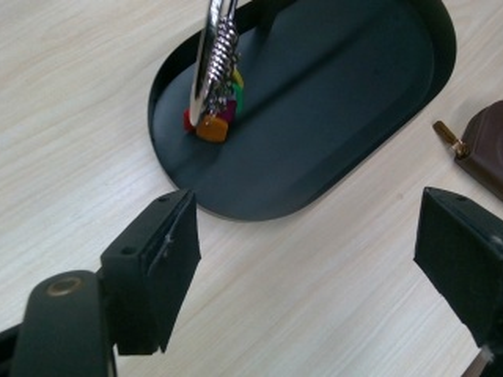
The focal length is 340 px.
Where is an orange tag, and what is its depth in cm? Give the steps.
Position in the image: (216, 132)
Edge pixels: (197, 126), (226, 132)
Size in the image = sqrt((226 - 197)**2 + (132 - 126)**2) = 30 px
Physical size ~ 2.2 cm
Distance = focal length * physical size / size in the image = 340 * 2.2 / 30 = 24.9 cm
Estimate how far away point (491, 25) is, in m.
0.37
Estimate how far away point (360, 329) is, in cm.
27.8
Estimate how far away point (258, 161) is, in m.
0.28
